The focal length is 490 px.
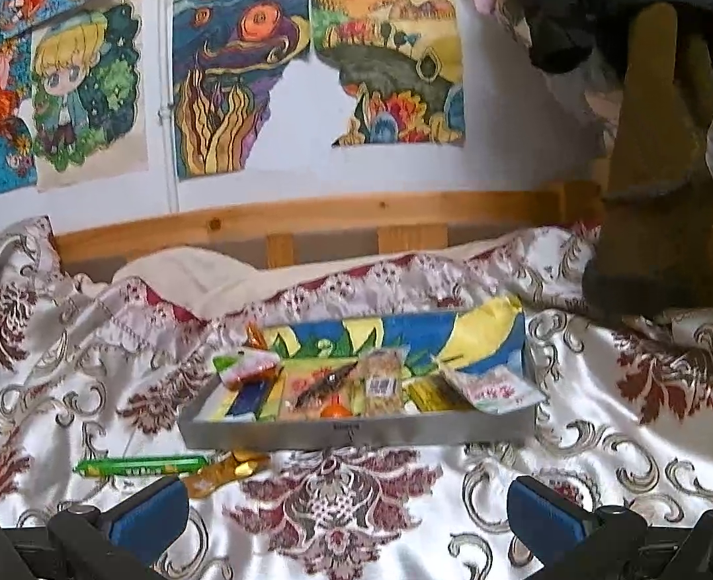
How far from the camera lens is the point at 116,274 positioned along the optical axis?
2.577ft

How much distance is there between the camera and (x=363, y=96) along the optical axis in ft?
2.767

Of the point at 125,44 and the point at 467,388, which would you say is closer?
the point at 467,388

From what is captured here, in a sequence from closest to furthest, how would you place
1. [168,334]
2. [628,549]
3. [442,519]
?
[628,549] → [442,519] → [168,334]

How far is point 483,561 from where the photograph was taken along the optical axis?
28.9 cm

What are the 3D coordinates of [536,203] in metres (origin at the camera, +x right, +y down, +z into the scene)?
(0.314, -0.159, 0.829)

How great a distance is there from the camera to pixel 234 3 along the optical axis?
79.1 centimetres

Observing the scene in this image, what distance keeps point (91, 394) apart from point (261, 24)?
2.247 feet

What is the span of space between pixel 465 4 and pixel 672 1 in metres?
0.496

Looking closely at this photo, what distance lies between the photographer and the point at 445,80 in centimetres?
83.6

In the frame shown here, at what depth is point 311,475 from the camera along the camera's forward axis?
1.281ft

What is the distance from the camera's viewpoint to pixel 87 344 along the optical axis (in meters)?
0.622

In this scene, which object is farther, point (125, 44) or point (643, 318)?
point (125, 44)

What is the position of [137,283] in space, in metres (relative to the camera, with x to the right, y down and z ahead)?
(-0.337, -0.018, 0.715)

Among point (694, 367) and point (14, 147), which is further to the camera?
point (14, 147)

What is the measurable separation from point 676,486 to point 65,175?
106.5cm

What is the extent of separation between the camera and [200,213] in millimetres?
822

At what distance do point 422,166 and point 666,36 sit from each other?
0.526 meters

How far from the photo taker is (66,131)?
82.9 cm

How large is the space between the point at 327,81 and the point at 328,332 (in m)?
0.463

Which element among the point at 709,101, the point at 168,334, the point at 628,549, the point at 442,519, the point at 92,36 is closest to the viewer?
the point at 628,549

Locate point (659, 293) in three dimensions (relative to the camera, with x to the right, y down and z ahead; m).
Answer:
(0.322, -0.007, 0.458)

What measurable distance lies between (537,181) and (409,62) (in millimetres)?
320
